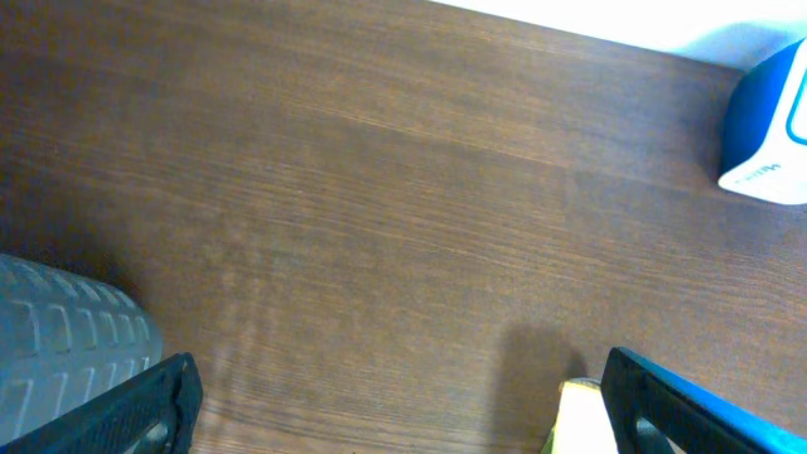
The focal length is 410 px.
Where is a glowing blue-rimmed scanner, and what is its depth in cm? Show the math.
Pixel: (763, 165)
Endpoints: (762, 63), (762, 198)
Size in the image = 198 - 63 = 135 px
Physical size ≈ 12.5 cm
Depth = focal length · physical size / size in the image = 410 · 12.5 / 135 = 38.0 cm
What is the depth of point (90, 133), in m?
0.36
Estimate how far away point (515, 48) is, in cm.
41.4
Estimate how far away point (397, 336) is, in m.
0.34
